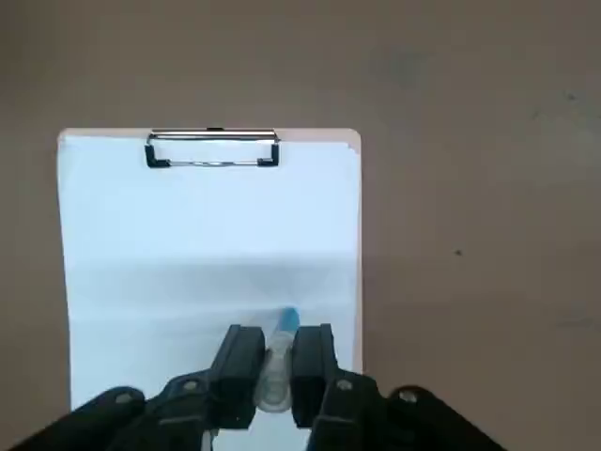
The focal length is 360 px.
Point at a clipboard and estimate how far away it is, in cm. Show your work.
Pixel: (240, 220)
Opposite edges: (65, 267), (359, 265)
Apparent size = sqrt((359 - 65)^2 + (267 - 265)^2) = 294 px
Physical size ≈ 22.0 cm
Distance = focal length * physical size / apparent size = 360 * 22.0 / 294 = 26.9 cm
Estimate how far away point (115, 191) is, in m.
0.263
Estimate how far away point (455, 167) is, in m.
0.295
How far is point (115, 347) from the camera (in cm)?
27.1
